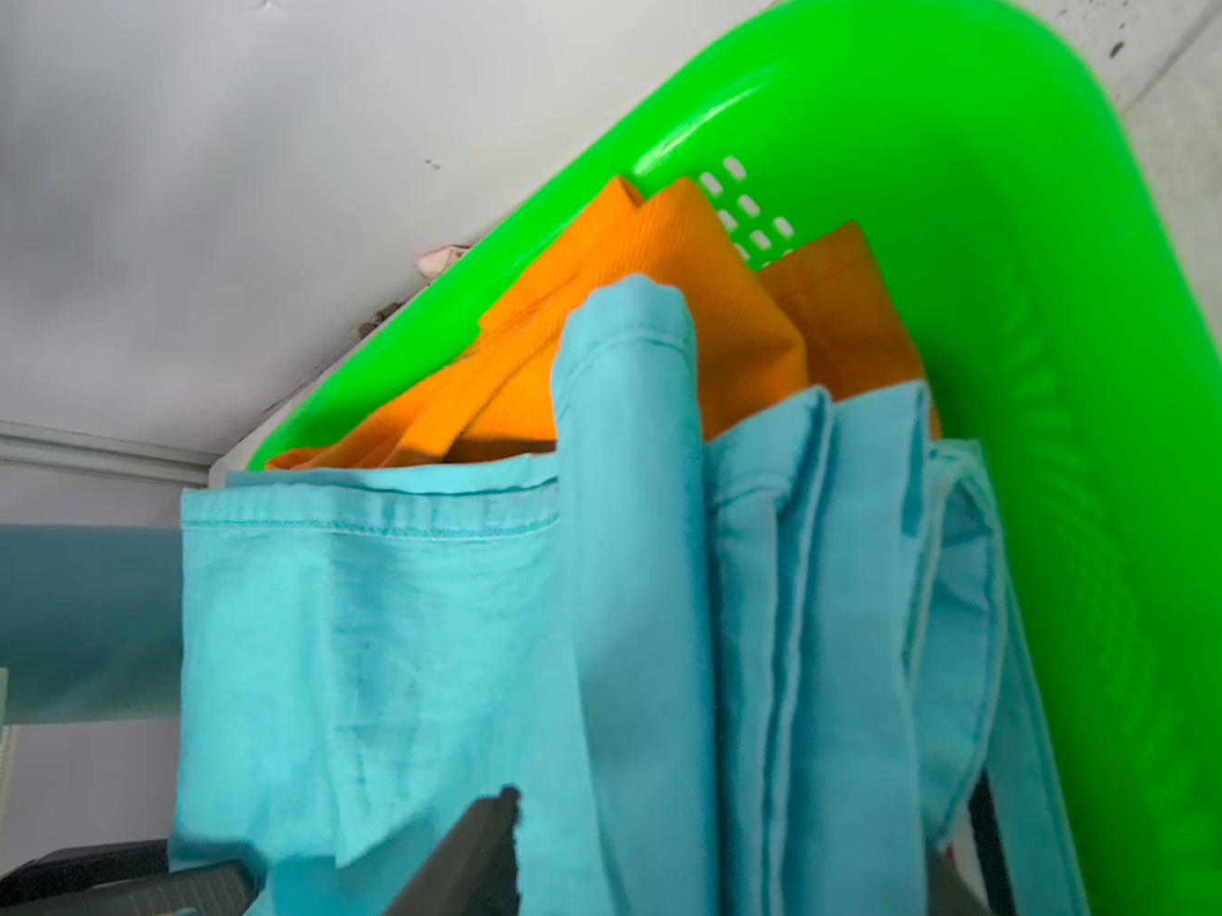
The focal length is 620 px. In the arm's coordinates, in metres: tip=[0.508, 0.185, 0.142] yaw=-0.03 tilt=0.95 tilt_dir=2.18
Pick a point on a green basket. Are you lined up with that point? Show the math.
Green basket: pixel (896, 108)
Where the gripper would land if it went straight down: (932, 748)
Gap right in the picture ~ 0.031 m (as if seen from straight overhead; perspective puts the point's pixel left of the landing spot)
Gap up in the picture ~ 0.133 m
Picture right, in the arm's axes = (cos(yaw), sin(yaw)) = (cos(-0.03), sin(-0.03)) = (1.000, -0.030)
Picture up, in the arm's axes = (-sin(yaw), cos(yaw)) = (0.030, 1.000)
Move = gap right * picture right + gap up * picture up = 0.031 * (1.000, -0.030) + 0.133 * (0.030, 1.000) = (0.035, 0.132) m
Goal = tip + move = (0.508, 0.185) + (0.035, 0.132) = (0.543, 0.317) m
Length of the move = sqrt(0.035**2 + 0.132**2) = 0.137 m
Lined up (within 0.02 m)? 0.137 >= 0.02, so no
